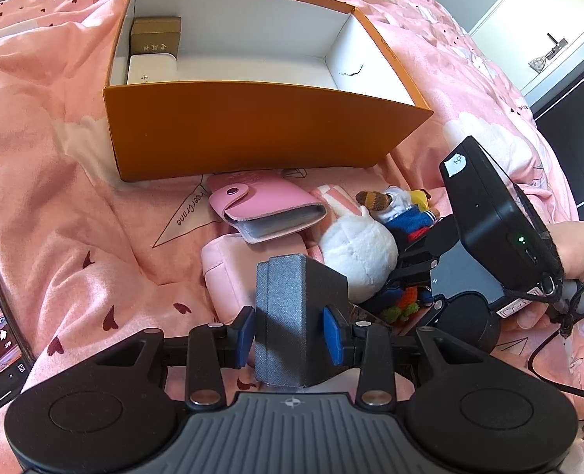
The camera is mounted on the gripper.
**Point to a pink pouch. Not visible? Then just say "n/a".**
<228, 279>

